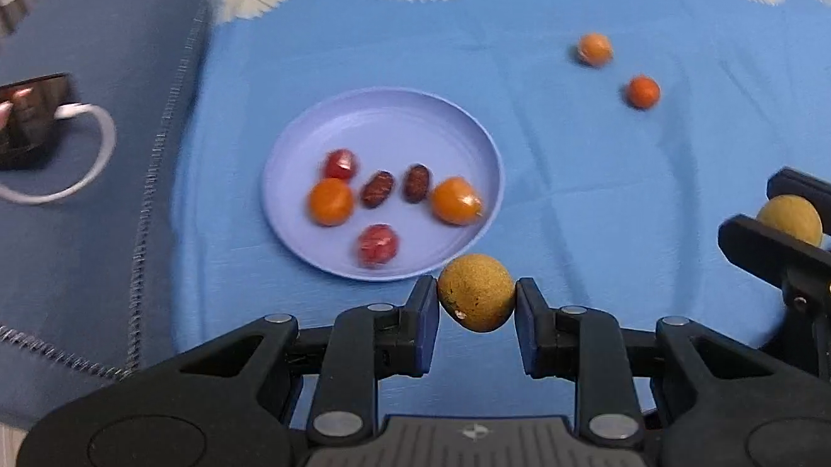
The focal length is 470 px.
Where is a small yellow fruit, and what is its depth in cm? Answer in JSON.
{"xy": [792, 215], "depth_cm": 12.7}
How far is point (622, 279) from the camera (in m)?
0.358
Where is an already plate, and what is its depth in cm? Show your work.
Location: (392, 130)
Edge pixels: (263, 184), (503, 184)
Size in the image = 503 - 263 = 240 px
Physical size ≈ 20.0 cm
Depth = focal length * physical size / size in the image = 470 * 20.0 / 240 = 39.2 cm
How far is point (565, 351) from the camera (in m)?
0.097
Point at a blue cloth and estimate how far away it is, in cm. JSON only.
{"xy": [91, 309], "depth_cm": 20.4}
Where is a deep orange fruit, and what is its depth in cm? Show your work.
Location: (329, 201)
Edge pixels: (331, 178), (331, 226)
Size in the image = 226 - 178 = 48 px
Physical size ≈ 3.8 cm
Depth = focal length * physical size / size in the image = 470 * 3.8 / 48 = 37.2 cm
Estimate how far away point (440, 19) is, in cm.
56.0
